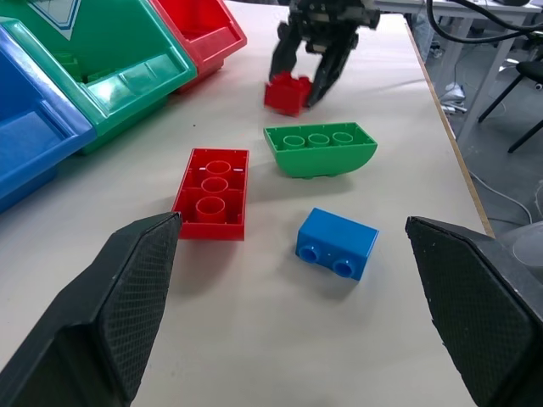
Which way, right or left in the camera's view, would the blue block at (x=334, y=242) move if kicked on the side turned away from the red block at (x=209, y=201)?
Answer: left
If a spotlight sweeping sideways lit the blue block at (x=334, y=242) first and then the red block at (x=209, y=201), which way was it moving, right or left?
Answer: left
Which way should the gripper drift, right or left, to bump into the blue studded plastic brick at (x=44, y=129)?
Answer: left
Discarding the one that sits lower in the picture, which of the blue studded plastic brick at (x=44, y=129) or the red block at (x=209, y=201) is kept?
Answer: the blue studded plastic brick
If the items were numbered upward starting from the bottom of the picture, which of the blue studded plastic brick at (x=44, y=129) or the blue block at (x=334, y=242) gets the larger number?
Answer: the blue studded plastic brick
